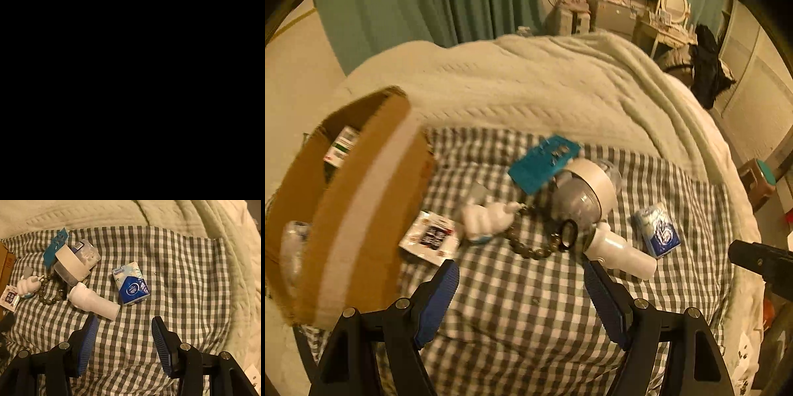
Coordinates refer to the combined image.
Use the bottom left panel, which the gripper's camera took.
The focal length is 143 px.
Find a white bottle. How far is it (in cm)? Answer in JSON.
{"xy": [94, 303], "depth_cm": 25.6}
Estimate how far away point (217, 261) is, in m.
0.269
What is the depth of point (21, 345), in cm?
24.4
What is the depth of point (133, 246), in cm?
29.7
